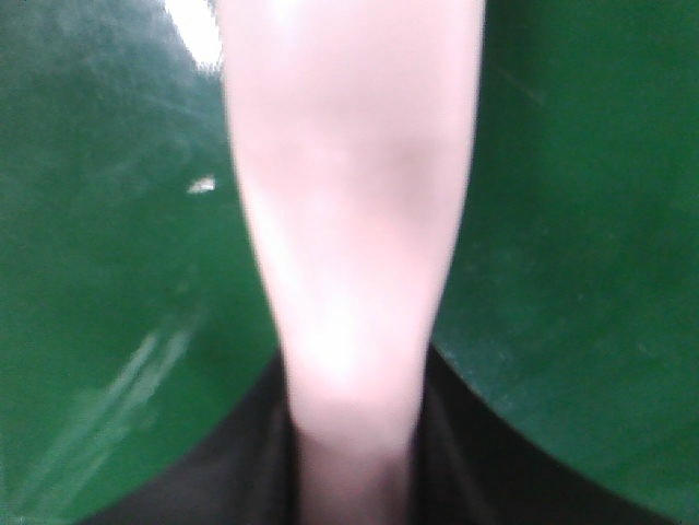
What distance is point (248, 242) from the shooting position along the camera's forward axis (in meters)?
0.151

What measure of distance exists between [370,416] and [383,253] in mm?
31

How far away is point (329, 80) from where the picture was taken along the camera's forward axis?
77 millimetres

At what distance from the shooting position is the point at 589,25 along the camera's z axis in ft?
0.430

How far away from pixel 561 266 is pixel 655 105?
4.7cm

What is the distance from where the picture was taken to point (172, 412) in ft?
0.560

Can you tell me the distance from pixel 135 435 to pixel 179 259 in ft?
0.209

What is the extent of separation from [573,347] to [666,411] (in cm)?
3.9

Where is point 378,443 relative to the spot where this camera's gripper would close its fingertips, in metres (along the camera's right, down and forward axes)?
(0.005, 0.006, -0.021)

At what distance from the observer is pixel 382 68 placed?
7.7cm

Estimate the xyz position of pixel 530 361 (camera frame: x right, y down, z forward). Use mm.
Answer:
(53, 34, 161)

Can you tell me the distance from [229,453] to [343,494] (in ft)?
0.106

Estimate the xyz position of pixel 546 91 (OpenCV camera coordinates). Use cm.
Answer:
(4.9, -3.9, 13.6)

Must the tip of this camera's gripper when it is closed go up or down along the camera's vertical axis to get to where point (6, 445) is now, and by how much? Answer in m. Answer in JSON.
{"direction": "down", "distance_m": 0.034}

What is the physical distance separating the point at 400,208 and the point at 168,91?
0.081 m

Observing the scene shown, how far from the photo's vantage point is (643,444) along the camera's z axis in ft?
0.566

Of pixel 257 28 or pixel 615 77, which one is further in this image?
pixel 615 77

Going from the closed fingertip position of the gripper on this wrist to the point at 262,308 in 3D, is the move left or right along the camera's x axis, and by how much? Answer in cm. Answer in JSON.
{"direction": "left", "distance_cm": 2.6}

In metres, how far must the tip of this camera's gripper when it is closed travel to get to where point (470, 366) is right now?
0.055

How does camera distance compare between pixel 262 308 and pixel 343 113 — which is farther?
pixel 262 308

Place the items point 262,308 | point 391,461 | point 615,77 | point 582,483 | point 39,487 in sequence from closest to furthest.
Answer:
point 582,483 → point 391,461 → point 615,77 → point 262,308 → point 39,487

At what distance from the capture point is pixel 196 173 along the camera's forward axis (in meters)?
0.144

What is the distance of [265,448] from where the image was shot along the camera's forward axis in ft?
0.254

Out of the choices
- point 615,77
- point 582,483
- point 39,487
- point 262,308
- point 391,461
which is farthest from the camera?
point 39,487

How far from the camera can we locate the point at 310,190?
83 millimetres

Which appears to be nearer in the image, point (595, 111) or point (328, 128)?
point (328, 128)

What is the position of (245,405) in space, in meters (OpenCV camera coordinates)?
(-0.017, 0.026, 0.089)
